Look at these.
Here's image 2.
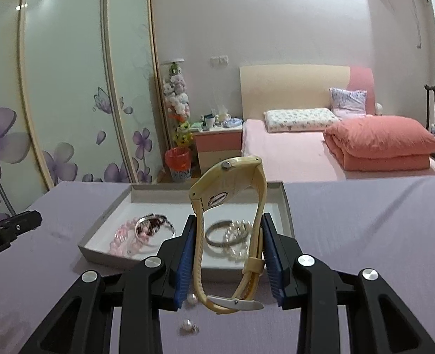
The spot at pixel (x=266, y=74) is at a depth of 76.5 inches.
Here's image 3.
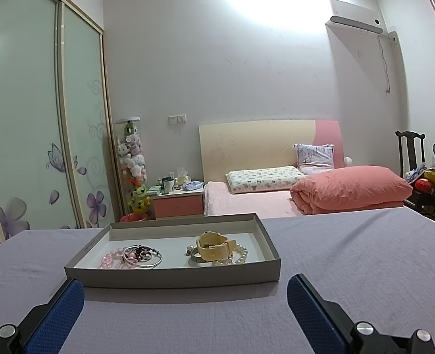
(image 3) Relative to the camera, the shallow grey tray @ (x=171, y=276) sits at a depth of 12.1 inches.
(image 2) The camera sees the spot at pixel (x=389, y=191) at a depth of 14.1 inches.
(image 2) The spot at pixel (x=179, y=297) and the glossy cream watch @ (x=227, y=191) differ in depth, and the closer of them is the spot at pixel (x=179, y=297).
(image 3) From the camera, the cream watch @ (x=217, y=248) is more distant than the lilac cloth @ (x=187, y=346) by 5.4 inches.
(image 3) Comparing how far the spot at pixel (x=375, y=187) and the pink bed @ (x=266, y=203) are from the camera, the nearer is the spot at pixel (x=375, y=187).
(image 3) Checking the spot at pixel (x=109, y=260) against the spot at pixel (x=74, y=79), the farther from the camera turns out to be the spot at pixel (x=74, y=79).
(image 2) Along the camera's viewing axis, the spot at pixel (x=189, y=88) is 85.5 inches out.
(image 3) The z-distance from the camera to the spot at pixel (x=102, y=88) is 85.3 inches.
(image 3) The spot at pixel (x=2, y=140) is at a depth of 33.6 inches.
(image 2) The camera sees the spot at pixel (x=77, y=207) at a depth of 18.0 inches.
